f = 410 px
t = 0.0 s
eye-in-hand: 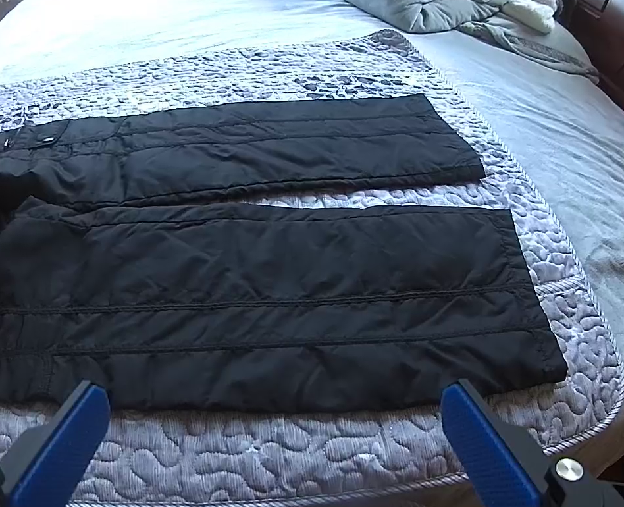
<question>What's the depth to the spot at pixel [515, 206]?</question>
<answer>It's 0.459 meters away.</answer>
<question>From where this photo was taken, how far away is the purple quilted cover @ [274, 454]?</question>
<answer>0.269 meters or so.</answer>
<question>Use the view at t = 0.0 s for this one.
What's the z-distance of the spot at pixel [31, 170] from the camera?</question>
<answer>It's about 0.380 meters away.</answer>
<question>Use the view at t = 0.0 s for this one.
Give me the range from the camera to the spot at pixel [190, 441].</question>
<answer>The camera is 0.269 meters from the spot at pixel [190, 441].</answer>
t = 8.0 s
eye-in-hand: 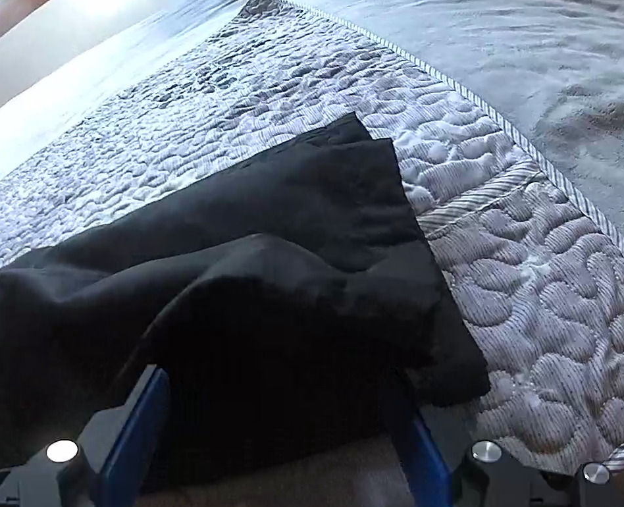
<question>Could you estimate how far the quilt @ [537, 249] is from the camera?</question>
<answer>It's about 0.196 meters away.</answer>
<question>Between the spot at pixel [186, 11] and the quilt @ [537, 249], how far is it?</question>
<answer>Close to 1.210 meters.</answer>
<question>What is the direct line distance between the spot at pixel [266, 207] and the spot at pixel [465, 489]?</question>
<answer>My estimate is 0.186 meters.</answer>
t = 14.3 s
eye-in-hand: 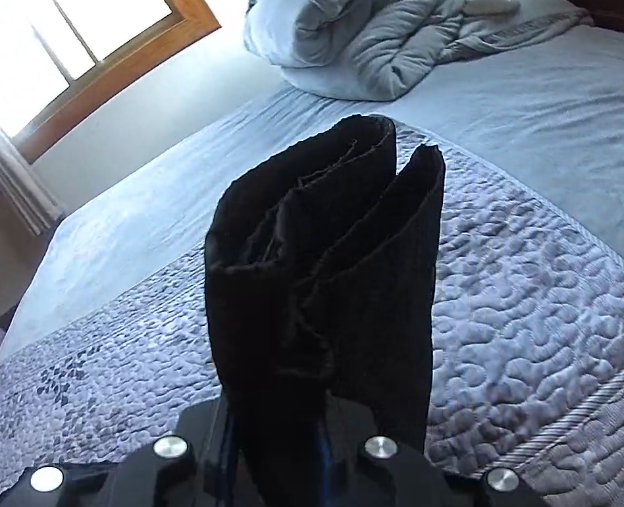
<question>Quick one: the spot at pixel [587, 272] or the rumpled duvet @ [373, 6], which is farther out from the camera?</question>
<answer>The rumpled duvet @ [373, 6] is more distant.</answer>
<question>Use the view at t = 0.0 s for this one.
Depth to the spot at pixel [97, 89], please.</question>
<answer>I'd say 0.620 meters.</answer>
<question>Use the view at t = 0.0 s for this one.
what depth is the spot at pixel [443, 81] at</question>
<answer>Close to 0.685 meters.</answer>
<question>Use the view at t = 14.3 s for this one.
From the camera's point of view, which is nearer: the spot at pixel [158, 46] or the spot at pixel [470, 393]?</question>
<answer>The closer one is the spot at pixel [470, 393].</answer>
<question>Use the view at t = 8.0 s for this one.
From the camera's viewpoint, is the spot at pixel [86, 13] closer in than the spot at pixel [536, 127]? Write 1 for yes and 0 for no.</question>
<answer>0</answer>
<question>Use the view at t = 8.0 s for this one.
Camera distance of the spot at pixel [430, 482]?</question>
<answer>Around 0.076 meters.</answer>
